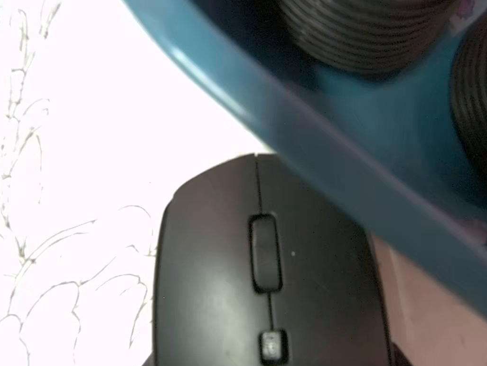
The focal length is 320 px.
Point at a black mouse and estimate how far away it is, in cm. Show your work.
Position in the image: (273, 345)
Opposite edges: (154, 320), (384, 309)
Apparent span = √((384 - 154)² + (320 - 309)²) = 230 px
Actual span ≈ 5.3 cm
Distance = focal length · actual span / apparent span = 320 · 5.3 / 230 = 7.4 cm
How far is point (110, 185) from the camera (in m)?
0.10
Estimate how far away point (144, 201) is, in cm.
10.0
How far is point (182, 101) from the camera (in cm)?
10.0
